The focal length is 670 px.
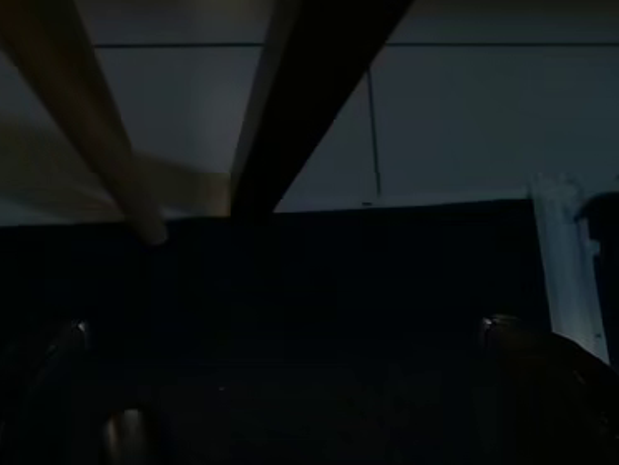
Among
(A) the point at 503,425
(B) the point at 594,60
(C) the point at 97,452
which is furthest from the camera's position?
(B) the point at 594,60

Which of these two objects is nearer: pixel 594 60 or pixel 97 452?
pixel 97 452

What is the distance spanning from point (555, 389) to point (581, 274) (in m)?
0.71

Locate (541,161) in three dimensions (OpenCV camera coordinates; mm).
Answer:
(254, -78, 768)

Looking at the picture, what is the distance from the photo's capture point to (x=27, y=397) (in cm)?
7.6

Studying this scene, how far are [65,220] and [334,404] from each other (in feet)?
1.07

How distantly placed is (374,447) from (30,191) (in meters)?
0.43

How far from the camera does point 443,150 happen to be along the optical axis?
744mm

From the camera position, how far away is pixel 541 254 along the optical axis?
74.1cm

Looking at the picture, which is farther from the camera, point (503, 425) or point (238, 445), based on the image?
point (238, 445)

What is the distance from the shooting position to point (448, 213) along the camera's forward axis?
729 mm

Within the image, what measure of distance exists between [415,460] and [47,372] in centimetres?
63.5

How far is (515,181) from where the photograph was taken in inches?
29.66

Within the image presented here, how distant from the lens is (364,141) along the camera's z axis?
0.73m

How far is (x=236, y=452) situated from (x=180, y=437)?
0.186 feet

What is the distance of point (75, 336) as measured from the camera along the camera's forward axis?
101 millimetres

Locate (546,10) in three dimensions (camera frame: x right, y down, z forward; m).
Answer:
(0.282, -0.266, 0.835)

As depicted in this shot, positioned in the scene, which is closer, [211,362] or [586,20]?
[211,362]

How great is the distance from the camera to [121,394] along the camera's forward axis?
62.6cm

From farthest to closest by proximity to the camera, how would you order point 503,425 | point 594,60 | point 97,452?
point 594,60
point 97,452
point 503,425

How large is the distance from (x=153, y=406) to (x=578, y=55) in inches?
24.89

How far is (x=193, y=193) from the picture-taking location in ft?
2.22

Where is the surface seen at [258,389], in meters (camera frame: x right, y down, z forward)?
(-0.052, 0.155, 0.652)
